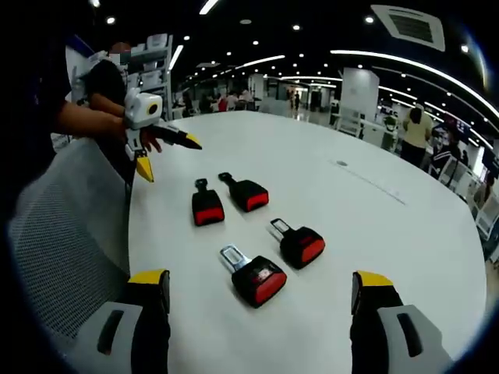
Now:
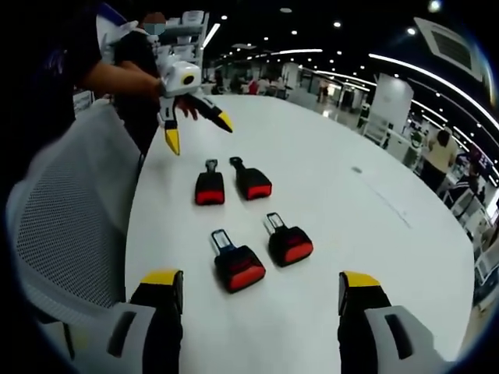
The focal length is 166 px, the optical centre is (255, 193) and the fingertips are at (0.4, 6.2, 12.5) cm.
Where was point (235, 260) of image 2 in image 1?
[253, 273]
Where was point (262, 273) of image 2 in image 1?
[284, 279]
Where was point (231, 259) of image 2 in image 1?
[249, 273]
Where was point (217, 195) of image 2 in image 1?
[216, 213]
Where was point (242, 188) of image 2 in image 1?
[238, 202]
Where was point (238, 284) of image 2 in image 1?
[262, 295]
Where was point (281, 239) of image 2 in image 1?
[291, 243]
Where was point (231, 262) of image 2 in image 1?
[250, 276]
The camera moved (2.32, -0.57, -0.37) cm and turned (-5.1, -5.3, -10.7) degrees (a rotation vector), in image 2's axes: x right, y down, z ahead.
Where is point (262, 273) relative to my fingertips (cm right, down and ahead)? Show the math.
In image 1: (284, 279)
Lens distortion: large, but it has little effect on this depth
Corrected for the turn = (284, 279) rotated by (5.1, 5.3, 10.7) degrees = (284, 267)
Parallax in x = 284 − 262 = 22 px
Pixels from centre = 284 − 255 = 29 px
Depth = (focal length × move right − pixels from centre × move ahead) ÷ parallax = (166 × 2.32 − 29 × (-0.37)) ÷ 22 = (385.12 − (-10.73)) ÷ 22 = 395.85 ÷ 22 = 18.0 cm
Right of the camera ≈ 0.9 cm
Down from the camera ≈ 9.5 cm
From the fingertips = (right, down, depth) − fingertips = (0.9, 9.5, 18.0) − (0.4, 6.2, 12.5) = (0.5, 3.3, 5.5) cm
Between the fingers? no
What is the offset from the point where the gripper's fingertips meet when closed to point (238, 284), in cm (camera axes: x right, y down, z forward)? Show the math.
In image 1: (262, 295)
Lens distortion: large, but it has little effect on this depth
Corrected for the turn = (262, 295) rotated by (5.1, 5.3, 10.7) degrees = (260, 277)
Parallax in x = 260 − 238 = 22 px
Pixels from centre = 260 − 255 = 5 px
Depth = (focal length × move right − pixels from centre × move ahead) ÷ parallax = (166 × 2.32 − 5 × (-0.37)) ÷ 22 = (385.12 − (-1.85)) ÷ 22 = 386.97 ÷ 22 = 17.6 cm
Right of the camera ≈ -2.0 cm
Down from the camera ≈ 10.8 cm
From the fingertips = (right, down, depth) − fingertips = (-2.0, 10.8, 17.6) − (0.4, 6.2, 12.5) = (-2.4, 4.6, 5.1) cm
Between the fingers? no
